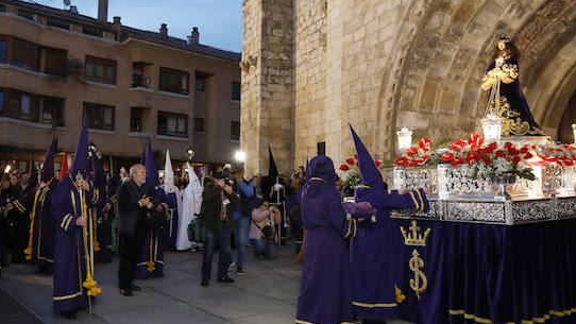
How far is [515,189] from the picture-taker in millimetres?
5478

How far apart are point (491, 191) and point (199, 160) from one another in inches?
1073

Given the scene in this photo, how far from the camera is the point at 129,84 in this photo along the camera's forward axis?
2809 centimetres

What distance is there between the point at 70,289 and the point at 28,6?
26.4m

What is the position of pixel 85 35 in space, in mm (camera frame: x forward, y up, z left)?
(26287, 7645, 12228)

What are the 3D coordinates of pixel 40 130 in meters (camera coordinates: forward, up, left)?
(24.03, 1.81, 13.89)

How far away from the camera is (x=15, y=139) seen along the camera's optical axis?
22722 millimetres

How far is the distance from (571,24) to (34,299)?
11.1m

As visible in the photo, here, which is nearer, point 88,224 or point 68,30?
point 88,224

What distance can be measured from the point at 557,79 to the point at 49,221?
1085 cm

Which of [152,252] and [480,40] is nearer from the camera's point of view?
[152,252]

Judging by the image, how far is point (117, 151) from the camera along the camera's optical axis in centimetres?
2708

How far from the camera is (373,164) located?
538cm

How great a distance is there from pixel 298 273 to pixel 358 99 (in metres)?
5.01

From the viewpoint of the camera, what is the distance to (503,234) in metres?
4.57

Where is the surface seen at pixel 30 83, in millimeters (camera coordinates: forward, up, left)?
(23618, 4374, 14247)

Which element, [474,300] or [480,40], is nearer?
[474,300]

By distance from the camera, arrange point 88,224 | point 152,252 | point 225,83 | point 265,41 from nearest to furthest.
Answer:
point 88,224 → point 152,252 → point 265,41 → point 225,83

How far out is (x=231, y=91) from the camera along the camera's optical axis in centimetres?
3245

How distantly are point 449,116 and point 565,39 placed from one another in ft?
8.64

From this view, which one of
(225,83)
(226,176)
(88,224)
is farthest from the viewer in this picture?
(225,83)

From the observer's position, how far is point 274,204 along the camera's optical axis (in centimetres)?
1125

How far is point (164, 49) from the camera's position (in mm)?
29249
